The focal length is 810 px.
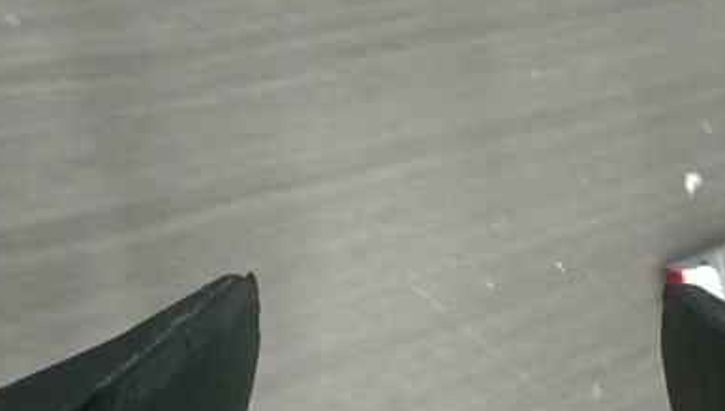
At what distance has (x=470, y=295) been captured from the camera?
0.31 metres

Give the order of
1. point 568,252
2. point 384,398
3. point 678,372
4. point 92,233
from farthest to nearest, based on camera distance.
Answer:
point 568,252
point 384,398
point 92,233
point 678,372

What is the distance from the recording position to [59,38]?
0.833 ft

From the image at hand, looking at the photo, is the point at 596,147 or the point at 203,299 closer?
the point at 203,299

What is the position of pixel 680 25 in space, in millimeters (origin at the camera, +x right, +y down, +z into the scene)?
(144, -82, 350)

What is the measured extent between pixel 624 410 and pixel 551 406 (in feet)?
0.13

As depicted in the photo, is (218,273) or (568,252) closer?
(218,273)

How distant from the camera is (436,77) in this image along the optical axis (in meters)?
0.30

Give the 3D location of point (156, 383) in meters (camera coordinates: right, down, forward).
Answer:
(-0.025, 0.022, 0.105)

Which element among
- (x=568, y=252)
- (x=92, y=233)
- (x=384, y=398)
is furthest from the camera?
(x=568, y=252)

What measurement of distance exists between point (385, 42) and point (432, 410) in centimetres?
13.6

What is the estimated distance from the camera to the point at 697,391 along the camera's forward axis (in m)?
0.12

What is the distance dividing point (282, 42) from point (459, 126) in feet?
0.24

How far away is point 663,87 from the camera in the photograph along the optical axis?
34.6 centimetres

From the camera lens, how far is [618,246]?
13.21 inches

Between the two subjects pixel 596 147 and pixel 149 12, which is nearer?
pixel 149 12

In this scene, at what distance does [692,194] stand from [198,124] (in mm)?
219

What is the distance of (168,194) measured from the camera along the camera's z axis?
0.27m

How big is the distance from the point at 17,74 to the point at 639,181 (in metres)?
0.24

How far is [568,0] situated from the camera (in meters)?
0.33

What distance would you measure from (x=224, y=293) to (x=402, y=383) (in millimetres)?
174

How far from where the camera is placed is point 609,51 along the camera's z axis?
334mm

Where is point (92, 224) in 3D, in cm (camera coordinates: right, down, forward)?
(-8.0, 0.6, 25.8)
